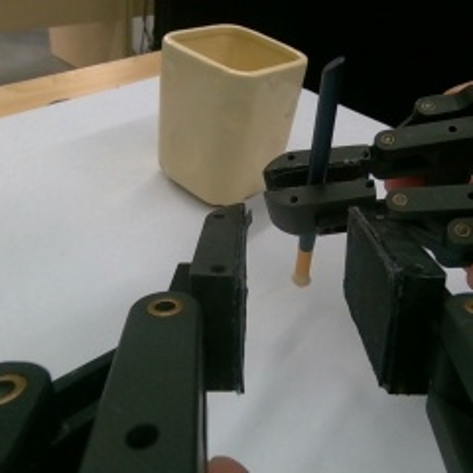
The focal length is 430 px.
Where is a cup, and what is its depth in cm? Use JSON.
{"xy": [231, 71], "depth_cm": 26.3}
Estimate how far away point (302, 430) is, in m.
0.217
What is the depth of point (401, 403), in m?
0.238
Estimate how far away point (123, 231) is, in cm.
30.2
